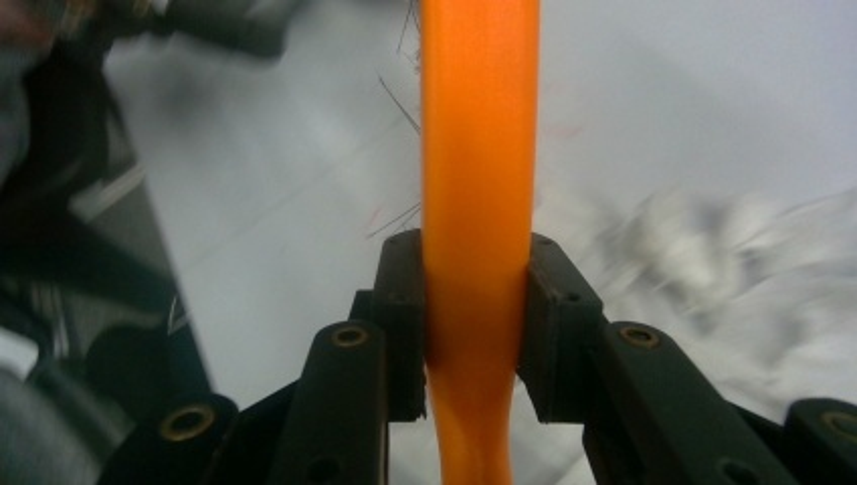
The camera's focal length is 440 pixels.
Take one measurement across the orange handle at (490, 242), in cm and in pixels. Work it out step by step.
Physical span ≈ 2.1 cm
Endpoints: (423, 242), (528, 242)
Span in the image = 528 − 423 = 105 px
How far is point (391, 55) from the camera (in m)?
0.25
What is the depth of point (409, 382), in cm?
7.9
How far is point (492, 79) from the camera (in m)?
0.08
